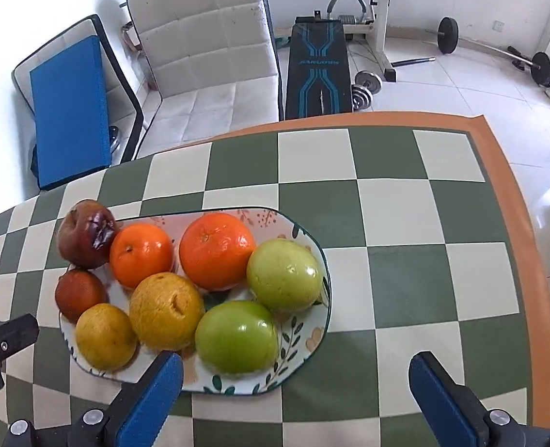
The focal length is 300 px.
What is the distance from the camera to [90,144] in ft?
2.51

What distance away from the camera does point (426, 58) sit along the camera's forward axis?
1575 millimetres

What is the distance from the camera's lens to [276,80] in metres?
0.87

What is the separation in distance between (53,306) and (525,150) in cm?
192.5

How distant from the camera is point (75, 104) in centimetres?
72.3

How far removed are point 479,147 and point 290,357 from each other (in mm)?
333

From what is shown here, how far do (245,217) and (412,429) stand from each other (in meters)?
0.24

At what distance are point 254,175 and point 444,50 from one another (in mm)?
2116

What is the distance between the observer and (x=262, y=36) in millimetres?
767

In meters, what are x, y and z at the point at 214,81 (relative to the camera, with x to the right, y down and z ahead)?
(-0.201, -0.474, 0.900)

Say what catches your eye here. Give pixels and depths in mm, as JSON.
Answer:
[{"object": "oval floral plate", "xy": [287, 351], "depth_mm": 217}, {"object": "brown-red apple", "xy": [86, 233], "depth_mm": 230}]

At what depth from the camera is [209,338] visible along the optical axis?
0.630 ft

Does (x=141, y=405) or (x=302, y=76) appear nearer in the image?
(x=141, y=405)

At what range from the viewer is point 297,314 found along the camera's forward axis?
234 mm

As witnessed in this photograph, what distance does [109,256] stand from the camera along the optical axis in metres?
0.24

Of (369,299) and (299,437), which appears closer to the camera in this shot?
(299,437)

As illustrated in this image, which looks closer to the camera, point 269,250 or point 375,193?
point 269,250

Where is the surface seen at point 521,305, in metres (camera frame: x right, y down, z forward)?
(0.243, 0.071, 0.213)
